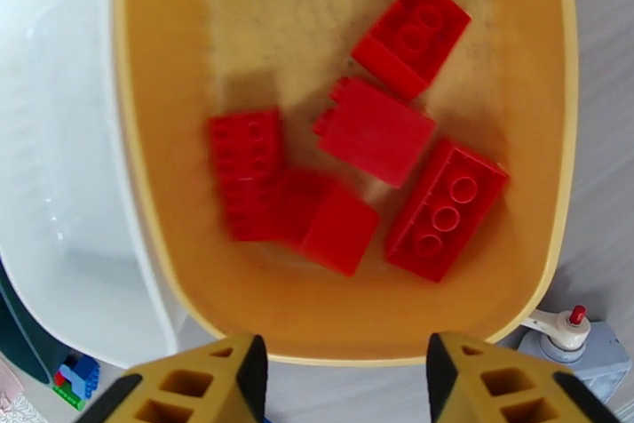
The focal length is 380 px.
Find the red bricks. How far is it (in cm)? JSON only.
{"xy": [375, 131], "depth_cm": 14.1}
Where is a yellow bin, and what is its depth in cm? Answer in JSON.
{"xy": [124, 97], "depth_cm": 11.9}
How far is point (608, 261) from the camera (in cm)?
19.4
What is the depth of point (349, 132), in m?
0.14
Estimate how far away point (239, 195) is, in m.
0.17
